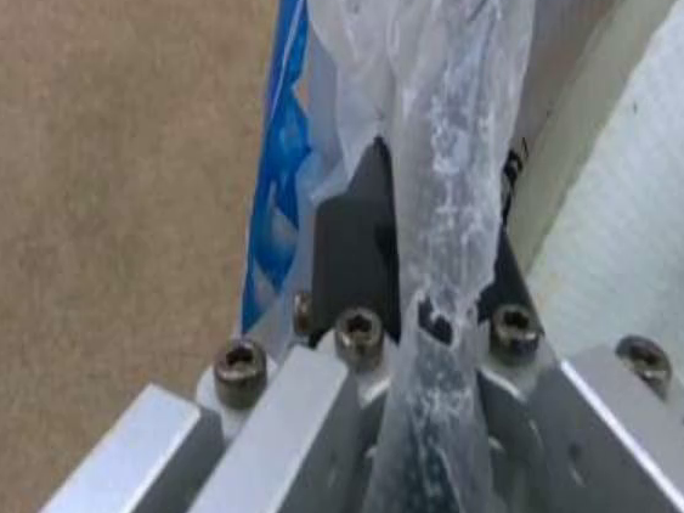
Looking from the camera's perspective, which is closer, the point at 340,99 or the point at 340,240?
the point at 340,240

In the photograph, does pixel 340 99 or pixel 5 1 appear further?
pixel 5 1

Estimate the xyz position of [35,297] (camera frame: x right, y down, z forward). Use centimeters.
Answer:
(-19.7, 2.0, 38.3)

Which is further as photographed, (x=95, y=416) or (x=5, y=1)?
(x=5, y=1)

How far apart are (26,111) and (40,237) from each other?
7.5 centimetres

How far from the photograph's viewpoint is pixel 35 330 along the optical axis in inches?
14.86

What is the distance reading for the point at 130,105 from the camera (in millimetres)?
430

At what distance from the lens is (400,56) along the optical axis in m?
0.119

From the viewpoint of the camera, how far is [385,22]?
127 millimetres

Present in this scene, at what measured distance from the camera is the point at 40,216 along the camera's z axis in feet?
1.300

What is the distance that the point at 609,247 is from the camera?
145mm

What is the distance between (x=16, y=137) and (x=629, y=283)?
401mm

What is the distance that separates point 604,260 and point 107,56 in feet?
1.292

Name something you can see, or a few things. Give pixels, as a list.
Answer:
- plastic liner (451, 65)

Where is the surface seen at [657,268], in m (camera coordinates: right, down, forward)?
(0.079, 0.002, 0.146)

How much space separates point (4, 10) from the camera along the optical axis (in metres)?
0.429

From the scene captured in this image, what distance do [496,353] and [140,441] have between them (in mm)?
58

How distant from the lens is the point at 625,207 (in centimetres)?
14.2
